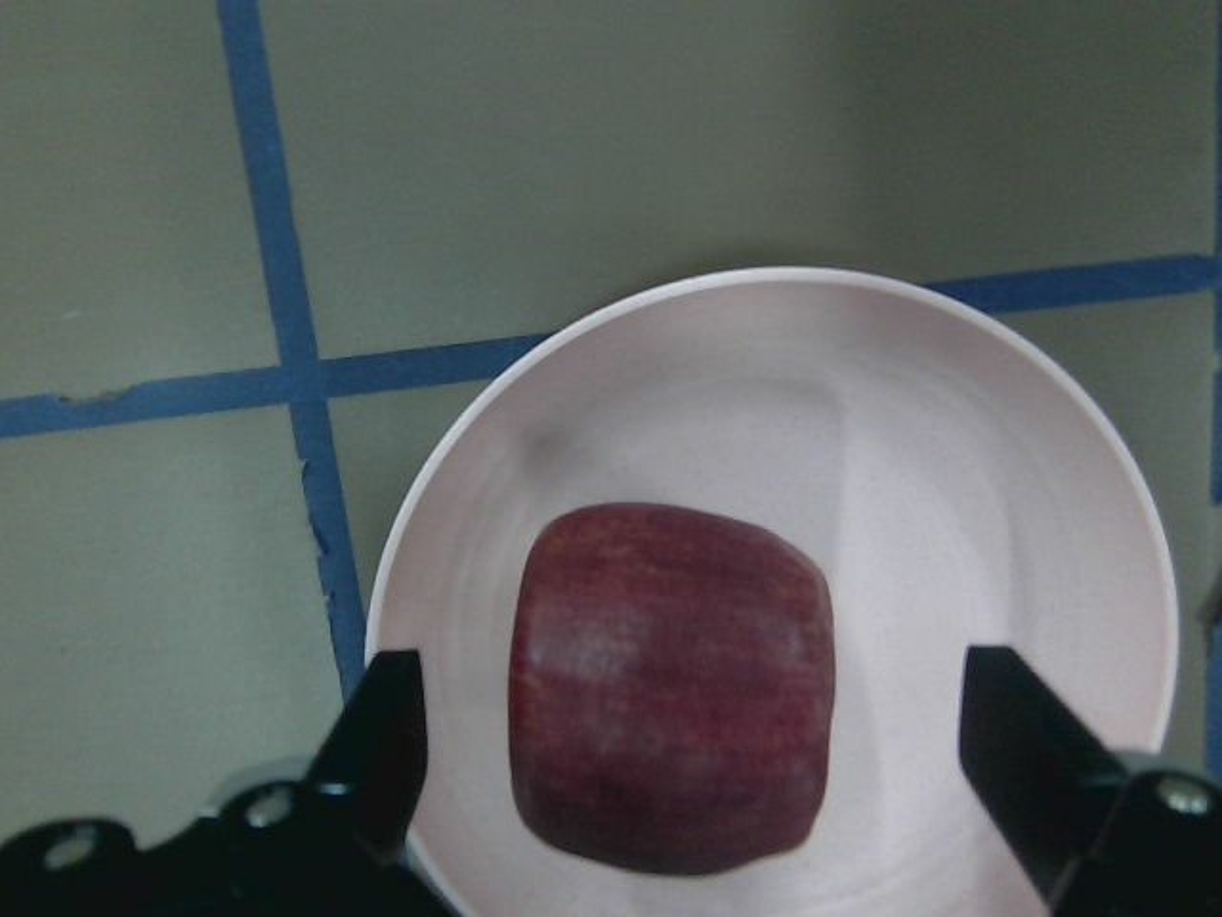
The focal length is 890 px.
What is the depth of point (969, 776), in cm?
13.9
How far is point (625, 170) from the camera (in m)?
0.220
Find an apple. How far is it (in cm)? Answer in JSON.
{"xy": [673, 654], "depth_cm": 16.2}
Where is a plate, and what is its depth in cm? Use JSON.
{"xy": [860, 415], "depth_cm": 22.7}
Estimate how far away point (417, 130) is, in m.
0.217
